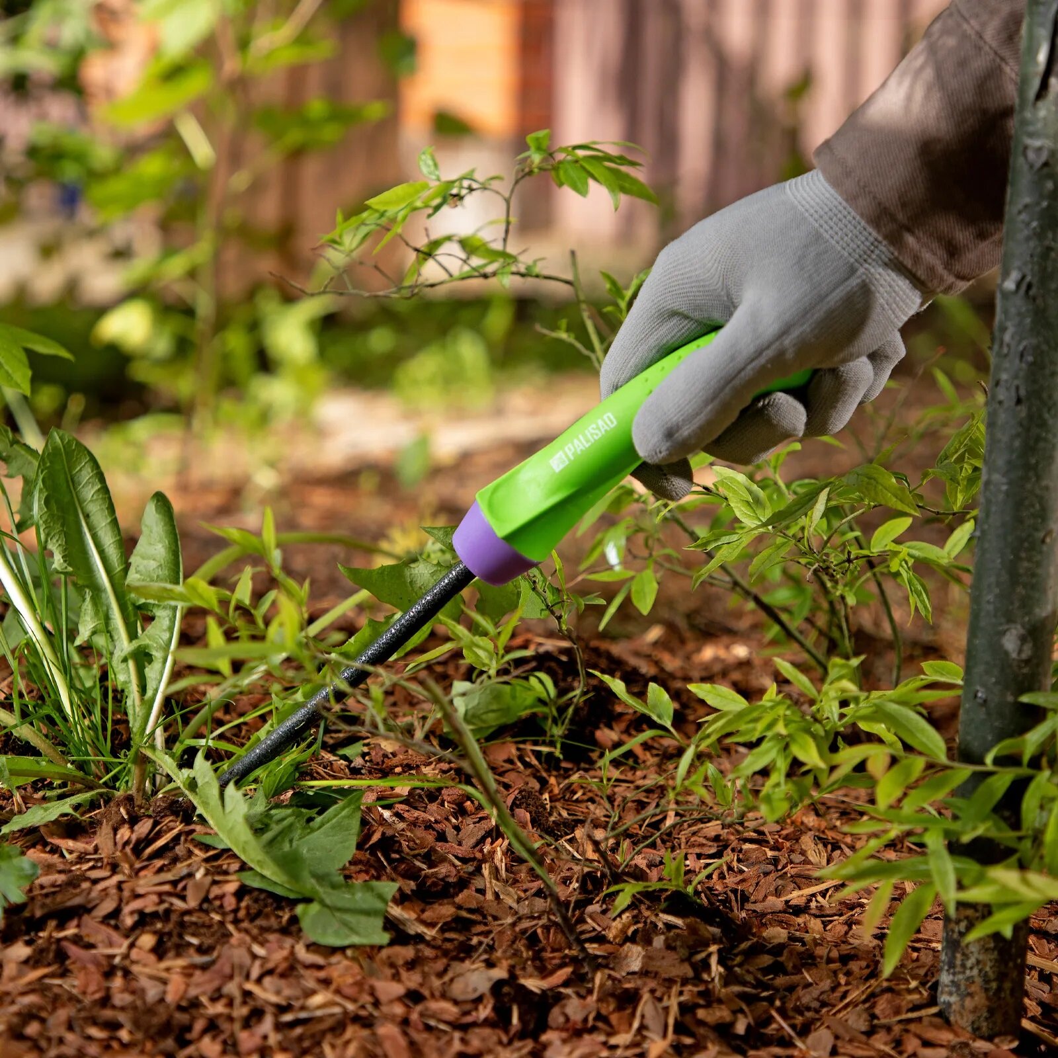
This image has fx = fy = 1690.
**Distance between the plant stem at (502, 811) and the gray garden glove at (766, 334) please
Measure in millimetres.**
226 mm.

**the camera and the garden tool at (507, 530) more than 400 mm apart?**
Yes.

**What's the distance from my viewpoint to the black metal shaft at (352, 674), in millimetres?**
734 mm.

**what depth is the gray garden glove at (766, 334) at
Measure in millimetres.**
710 mm.

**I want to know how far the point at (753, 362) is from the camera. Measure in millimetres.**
712 mm.

